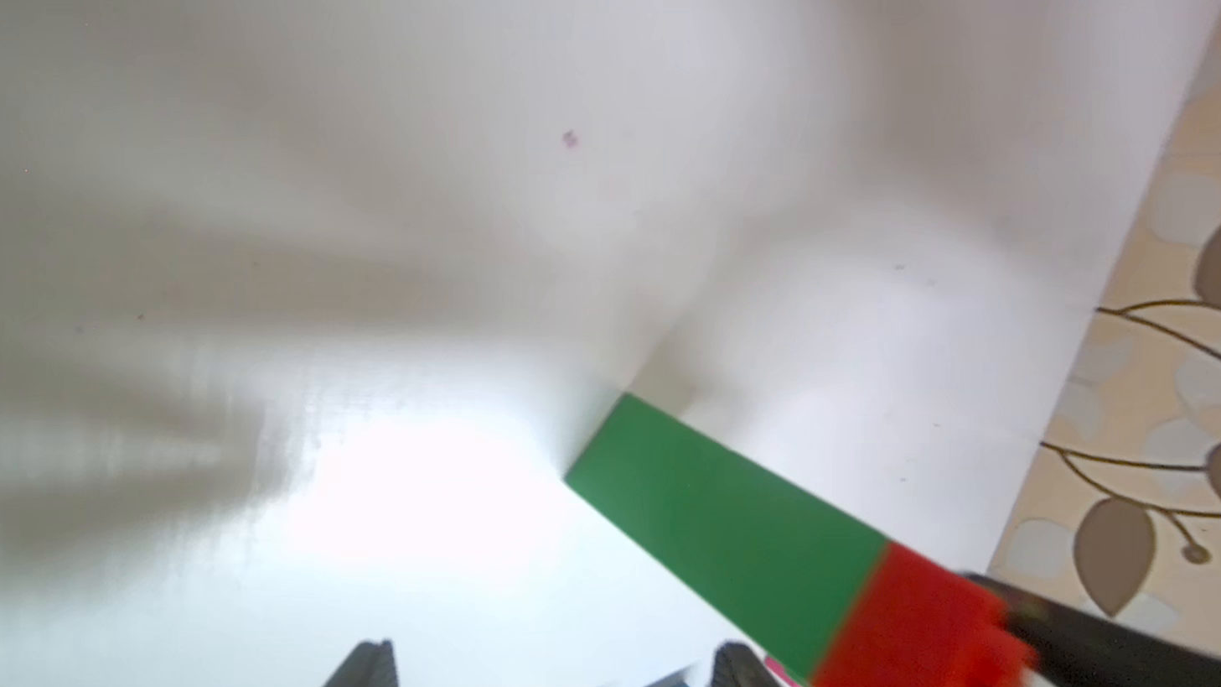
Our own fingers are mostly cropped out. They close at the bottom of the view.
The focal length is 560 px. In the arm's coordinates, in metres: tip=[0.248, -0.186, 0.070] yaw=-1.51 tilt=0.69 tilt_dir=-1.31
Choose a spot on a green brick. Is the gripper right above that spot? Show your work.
Green brick: at (765, 549)
Where the gripper would land: (416, 520)
Error right in the image: about 0.057 m
Error up in the image: about -0.001 m
Image right, in the arm's axes = (cos(yaw), sin(yaw)) = (cos(-1.51), sin(-1.51)) = (0.061, -0.998)
Image up, in the arm's axes = (-sin(yaw), cos(yaw)) = (0.998, 0.061)
Move = error right * image right + error up * image up = 0.057 * (0.061, -0.998) + (-0.001) * (0.998, 0.061) = (0.002, -0.057) m
Goal = tip + move = (0.248, -0.186) + (0.002, -0.057) = (0.250, -0.243) m
Distance to move = sqrt(0.002^2 + (-0.057)^2) = 0.057 m
Lined up (within 0.02 m)? 0.057 >= 0.02, so no
